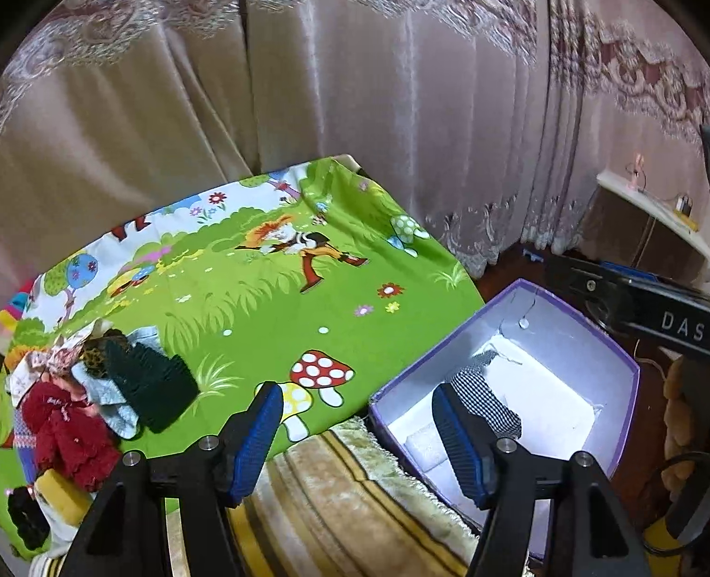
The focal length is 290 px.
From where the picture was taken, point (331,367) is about 28.5cm away.
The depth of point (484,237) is 111.9cm.
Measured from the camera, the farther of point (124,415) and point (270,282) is point (270,282).
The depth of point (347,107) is 59.9cm.
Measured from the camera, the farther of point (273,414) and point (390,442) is point (390,442).
